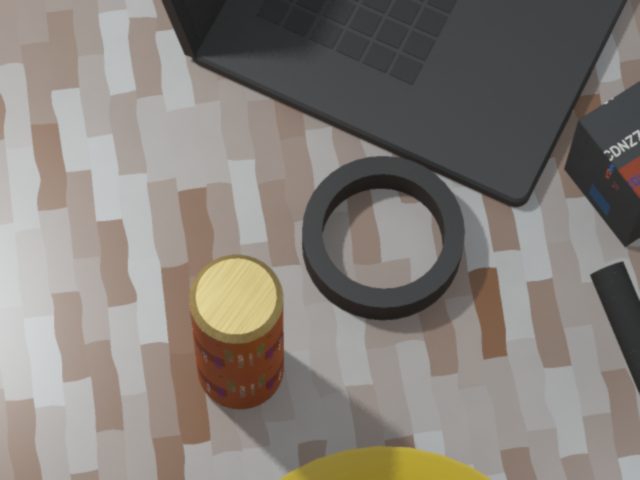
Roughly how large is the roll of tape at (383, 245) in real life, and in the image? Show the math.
Real size ≈ 10.4 cm
Opposite edges: (383, 156), (383, 319)
Apparent size = 319 − 156 = 163 px
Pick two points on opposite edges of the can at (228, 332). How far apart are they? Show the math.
Real size ≈ 5.2 cm
Opposite edges: (193, 332), (283, 332)
Apparent size = 283 − 193 = 90 px
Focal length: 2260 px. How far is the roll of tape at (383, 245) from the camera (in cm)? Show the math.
Distance from the camera = focal length × real size ÷ apparent size = 2260 × 10.4 ÷ 163 = 144.2 cm
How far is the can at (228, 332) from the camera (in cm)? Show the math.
Distance from the camera = focal length × real size ÷ apparent size = 2260 × 5.2 ÷ 90 = 130.6 cm
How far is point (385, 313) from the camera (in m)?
1.389
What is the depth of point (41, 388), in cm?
138.2
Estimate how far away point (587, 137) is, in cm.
137.0
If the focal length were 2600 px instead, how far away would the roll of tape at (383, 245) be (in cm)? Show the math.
Distance from the camera = focal length × real size ÷ apparent size = 2600 × 10.4 ÷ 163 = 165.9 cm
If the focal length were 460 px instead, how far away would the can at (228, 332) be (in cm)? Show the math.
Distance from the camera = focal length × real size ÷ apparent size = 460 × 5.2 ÷ 90 = 26.6 cm
